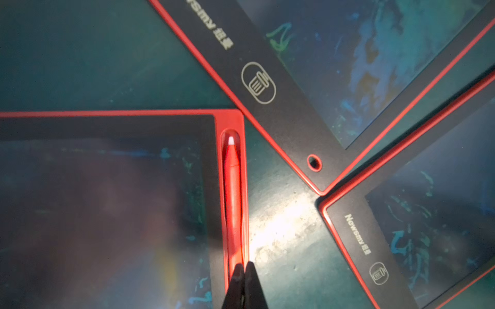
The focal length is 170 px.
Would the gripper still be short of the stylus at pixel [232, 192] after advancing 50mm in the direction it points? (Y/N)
N

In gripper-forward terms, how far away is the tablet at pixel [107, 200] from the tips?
12mm

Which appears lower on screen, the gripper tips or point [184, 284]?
point [184, 284]

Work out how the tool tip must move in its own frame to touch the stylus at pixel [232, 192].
left by 7mm, up by 32mm, forward by 19mm

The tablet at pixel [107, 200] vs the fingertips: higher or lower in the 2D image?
higher

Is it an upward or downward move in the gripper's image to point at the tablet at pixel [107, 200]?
up

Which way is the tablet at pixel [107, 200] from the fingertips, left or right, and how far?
left by 73mm

